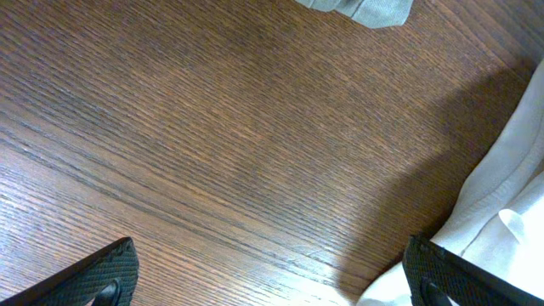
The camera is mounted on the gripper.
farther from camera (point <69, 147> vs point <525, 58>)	point <525, 58>
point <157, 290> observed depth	15 centimetres
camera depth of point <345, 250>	16 centimetres
